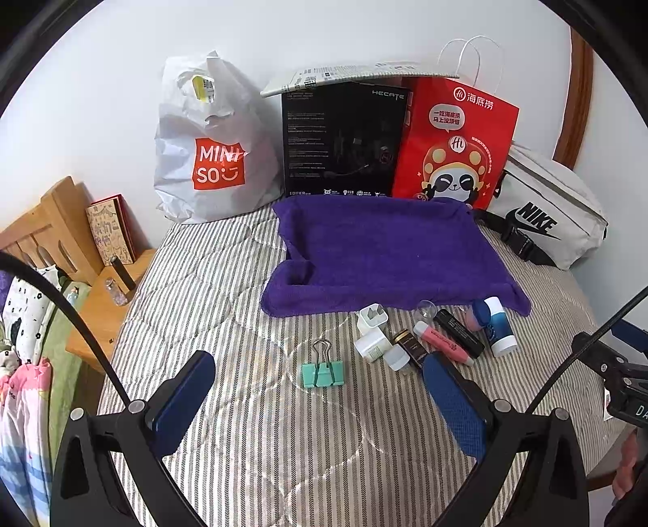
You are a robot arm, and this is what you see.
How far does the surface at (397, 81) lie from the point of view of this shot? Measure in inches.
approximately 12.5 inches
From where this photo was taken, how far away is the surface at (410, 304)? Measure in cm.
approximately 29.6 centimeters
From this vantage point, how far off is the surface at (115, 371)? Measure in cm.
approximately 22.6 centimeters
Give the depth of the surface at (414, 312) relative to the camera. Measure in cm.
approximately 30.1 centimeters
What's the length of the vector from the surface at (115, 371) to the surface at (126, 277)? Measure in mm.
approximately 377 millimeters
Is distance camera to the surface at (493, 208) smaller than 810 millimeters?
yes
